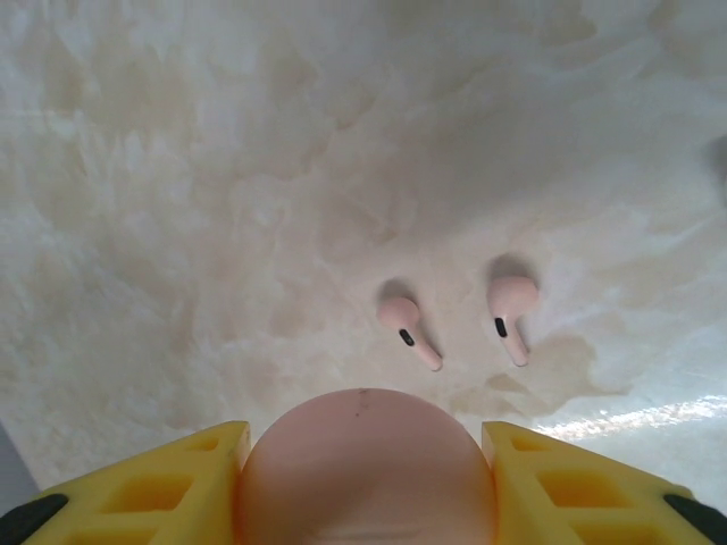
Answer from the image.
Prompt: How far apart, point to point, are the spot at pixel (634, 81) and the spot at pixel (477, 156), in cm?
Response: Approximately 4.7 centimetres.

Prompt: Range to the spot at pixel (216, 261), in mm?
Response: Estimated at 220 millimetres.

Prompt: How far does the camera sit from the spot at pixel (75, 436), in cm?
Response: 36.4 centimetres, roughly.

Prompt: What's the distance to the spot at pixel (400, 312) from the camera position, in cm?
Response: Estimated at 16.9 centimetres.

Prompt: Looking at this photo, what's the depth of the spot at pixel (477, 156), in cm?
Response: Around 14.6 centimetres.

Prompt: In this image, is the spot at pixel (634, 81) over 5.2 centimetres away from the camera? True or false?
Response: true

